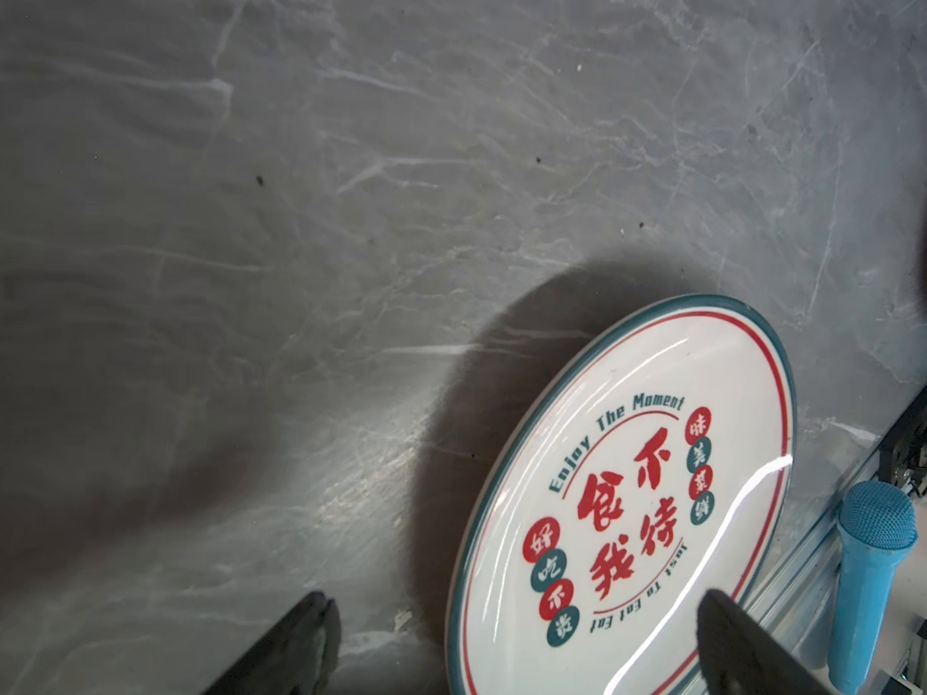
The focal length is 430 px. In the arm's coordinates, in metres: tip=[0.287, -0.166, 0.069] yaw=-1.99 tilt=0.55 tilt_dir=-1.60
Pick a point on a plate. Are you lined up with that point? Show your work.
Plate: at (627, 513)
Where the gripper would land: (424, 493)
Offset right in the picture ≈ 0.093 m
Offset up in the picture ≈ -0.035 m
Picture right, in the arm's axes = (cos(yaw), sin(yaw)) = (cos(-1.99), sin(-1.99)) = (-0.407, -0.913)
Picture up, in the arm's axes = (-sin(yaw), cos(yaw)) = (0.913, -0.407)
Move = offset right * picture right + offset up * picture up = 0.093 * (-0.407, -0.913) + (-0.035) * (0.913, -0.407) = (-0.070, -0.071) m
Goal = tip + move = (0.287, -0.166) + (-0.070, -0.071) = (0.217, -0.237) m
Length of the move = sqrt((-0.070)^2 + (-0.071)^2) = 0.100 m
Lined up (within 0.02 m)? 0.100 >= 0.02, so no
